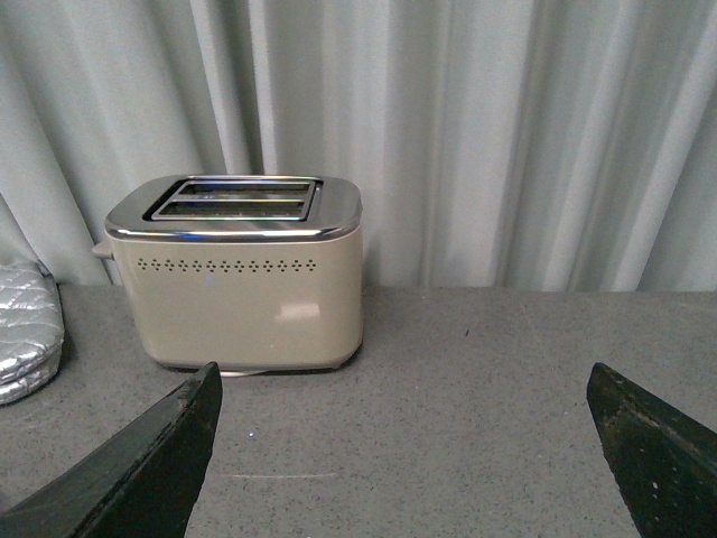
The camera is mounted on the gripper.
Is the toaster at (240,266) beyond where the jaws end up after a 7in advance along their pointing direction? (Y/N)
Y

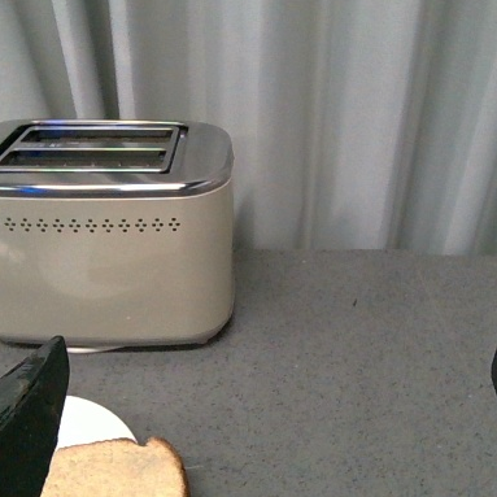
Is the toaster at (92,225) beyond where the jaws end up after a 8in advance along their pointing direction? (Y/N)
Y

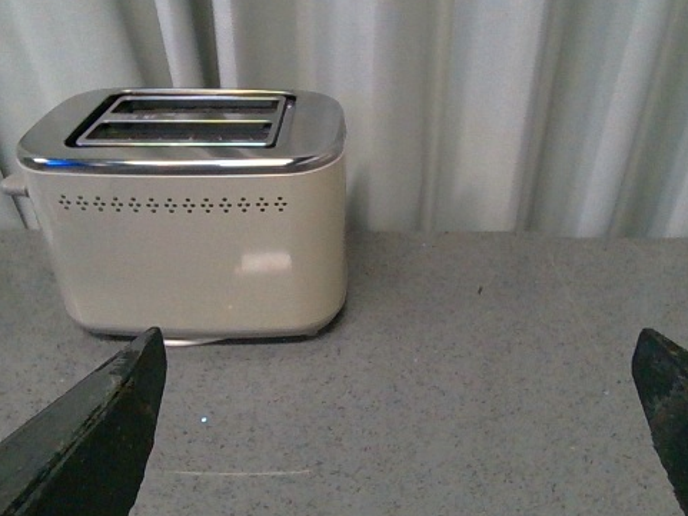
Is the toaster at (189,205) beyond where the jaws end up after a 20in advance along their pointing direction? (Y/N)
N

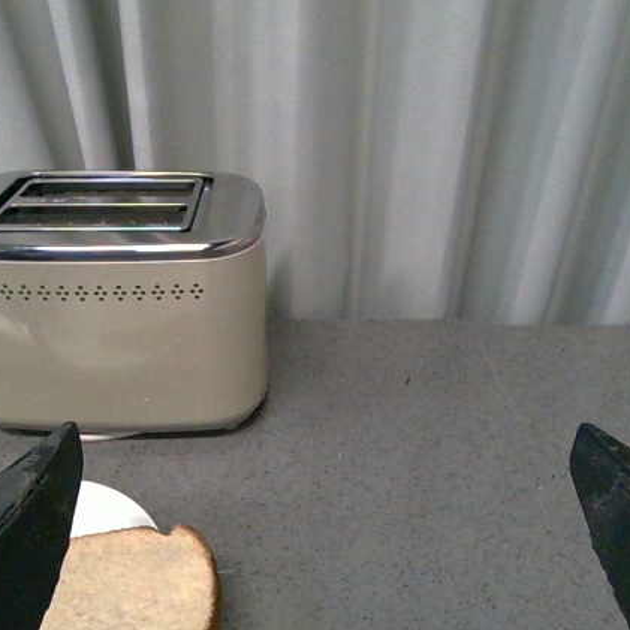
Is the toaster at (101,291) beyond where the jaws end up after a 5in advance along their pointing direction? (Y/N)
Y

